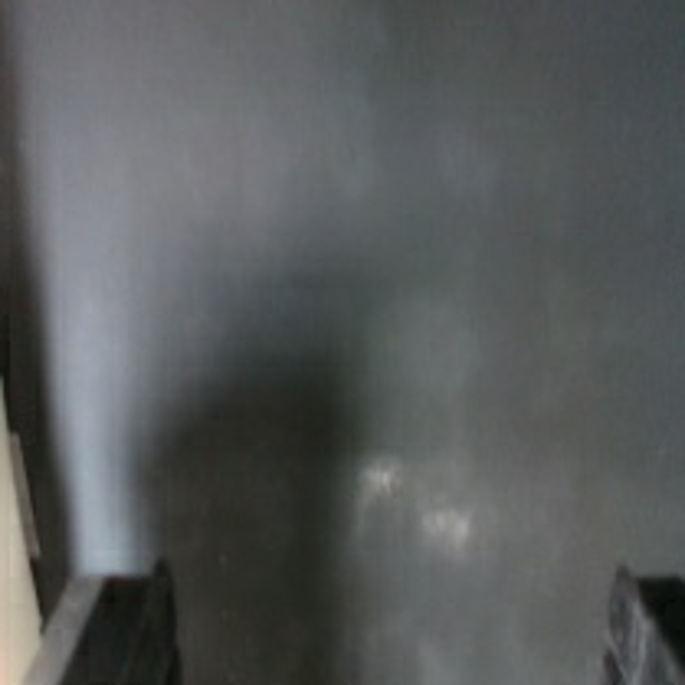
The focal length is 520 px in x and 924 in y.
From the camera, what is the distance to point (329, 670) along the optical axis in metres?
0.18

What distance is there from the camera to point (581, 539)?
0.17 meters

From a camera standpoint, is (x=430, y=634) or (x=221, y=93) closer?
(x=221, y=93)

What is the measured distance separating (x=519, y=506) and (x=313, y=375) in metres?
0.07

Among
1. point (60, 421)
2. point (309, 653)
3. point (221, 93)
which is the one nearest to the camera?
point (221, 93)

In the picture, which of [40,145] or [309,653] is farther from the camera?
[309,653]

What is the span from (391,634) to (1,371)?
12.6 cm

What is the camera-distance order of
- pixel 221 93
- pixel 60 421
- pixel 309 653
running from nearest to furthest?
pixel 221 93 < pixel 60 421 < pixel 309 653

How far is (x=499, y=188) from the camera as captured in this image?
13.9 centimetres

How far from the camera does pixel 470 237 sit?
5.59 inches

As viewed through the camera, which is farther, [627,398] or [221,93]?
[627,398]

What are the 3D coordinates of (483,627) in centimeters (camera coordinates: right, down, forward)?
(4.8, 5.5, 17.6)

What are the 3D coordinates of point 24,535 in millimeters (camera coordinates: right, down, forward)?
(-96, 33, 159)

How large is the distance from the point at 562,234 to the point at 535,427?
0.04 meters

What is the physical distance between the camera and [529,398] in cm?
15.5

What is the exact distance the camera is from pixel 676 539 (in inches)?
6.68

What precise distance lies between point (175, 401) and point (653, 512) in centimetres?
15.2

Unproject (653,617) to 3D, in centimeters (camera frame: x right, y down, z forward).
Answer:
(4.8, 2.4, 7.9)

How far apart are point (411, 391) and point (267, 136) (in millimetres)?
58

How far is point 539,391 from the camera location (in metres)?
0.15

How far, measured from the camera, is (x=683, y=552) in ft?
0.56

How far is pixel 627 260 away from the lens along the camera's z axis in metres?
0.14

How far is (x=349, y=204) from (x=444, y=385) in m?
0.04
